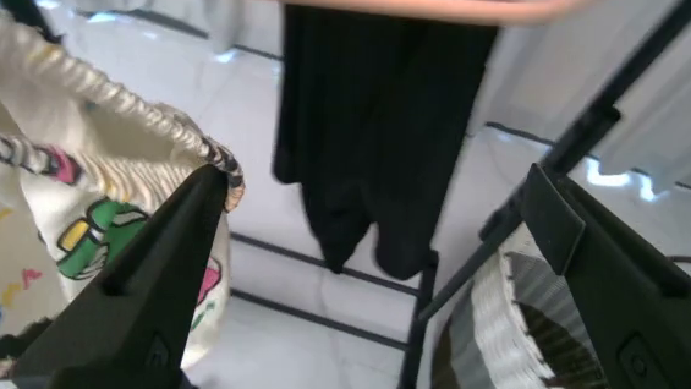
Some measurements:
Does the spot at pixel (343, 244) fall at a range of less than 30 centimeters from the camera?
Nope.
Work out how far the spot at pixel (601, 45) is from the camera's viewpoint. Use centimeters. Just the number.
108
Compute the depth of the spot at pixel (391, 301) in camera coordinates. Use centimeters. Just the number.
104
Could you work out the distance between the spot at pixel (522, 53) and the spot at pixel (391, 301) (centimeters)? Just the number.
81
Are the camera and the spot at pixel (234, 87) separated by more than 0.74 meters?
Yep.
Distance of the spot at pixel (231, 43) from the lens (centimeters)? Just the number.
146
